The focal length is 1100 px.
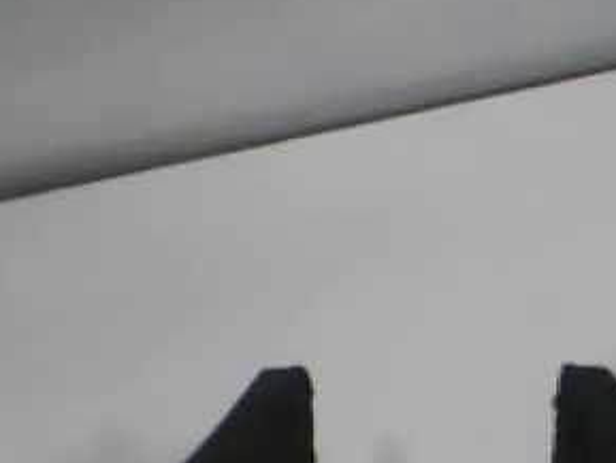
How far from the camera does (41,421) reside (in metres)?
0.299

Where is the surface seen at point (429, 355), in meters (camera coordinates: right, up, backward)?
(0.033, -0.034, -0.301)

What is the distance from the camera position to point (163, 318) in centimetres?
30.8

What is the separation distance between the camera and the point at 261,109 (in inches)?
12.80

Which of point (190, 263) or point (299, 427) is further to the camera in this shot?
point (190, 263)

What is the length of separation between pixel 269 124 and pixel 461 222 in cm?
6.6

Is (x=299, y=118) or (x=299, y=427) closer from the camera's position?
(x=299, y=427)

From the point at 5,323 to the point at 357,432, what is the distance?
0.099 meters

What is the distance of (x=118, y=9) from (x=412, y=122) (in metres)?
0.096

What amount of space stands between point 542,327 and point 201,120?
0.376 feet

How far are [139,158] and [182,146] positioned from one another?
0.51 inches

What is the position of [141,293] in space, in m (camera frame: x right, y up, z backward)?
(-0.045, -0.017, -0.311)

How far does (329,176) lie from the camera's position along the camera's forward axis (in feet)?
1.054

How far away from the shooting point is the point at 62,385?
302mm

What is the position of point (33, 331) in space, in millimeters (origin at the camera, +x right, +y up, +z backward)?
(-73, -27, -308)

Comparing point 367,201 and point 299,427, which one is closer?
point 299,427

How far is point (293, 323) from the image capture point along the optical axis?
306 millimetres

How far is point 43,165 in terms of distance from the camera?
328 mm

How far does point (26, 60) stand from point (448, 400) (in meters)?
0.140

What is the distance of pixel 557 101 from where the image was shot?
12.87 inches

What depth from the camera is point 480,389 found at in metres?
0.297
